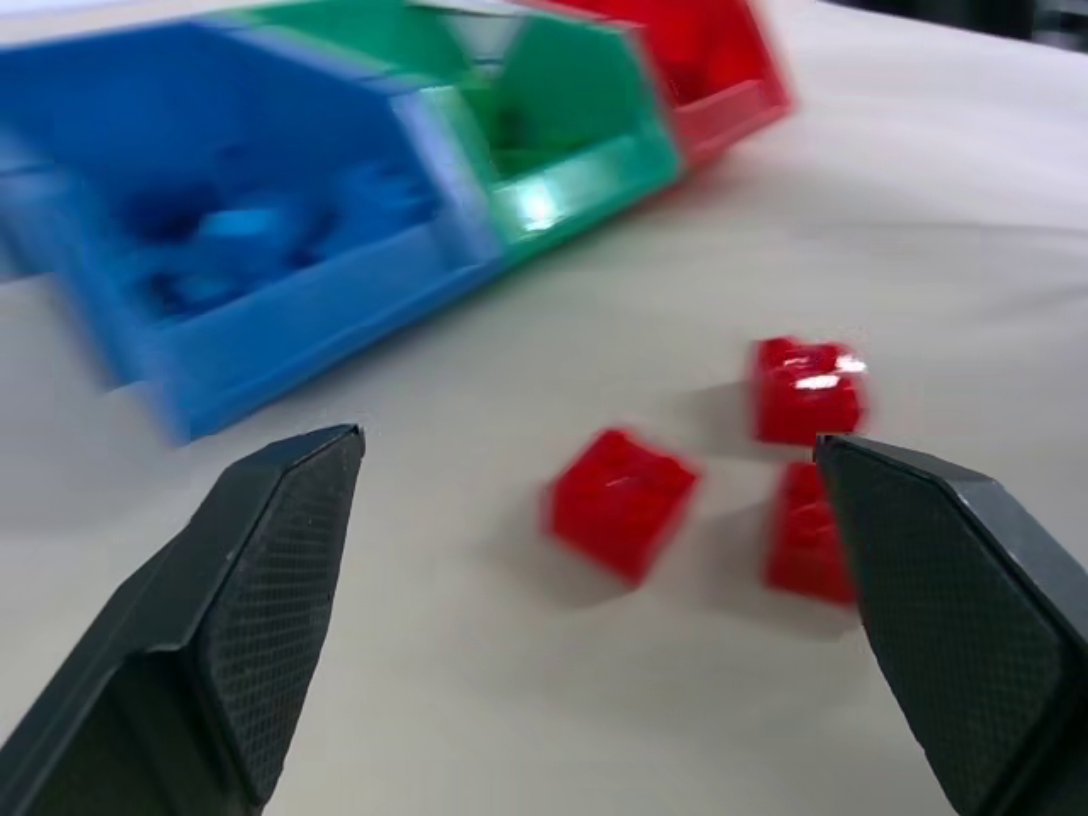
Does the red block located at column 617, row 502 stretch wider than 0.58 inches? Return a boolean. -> true
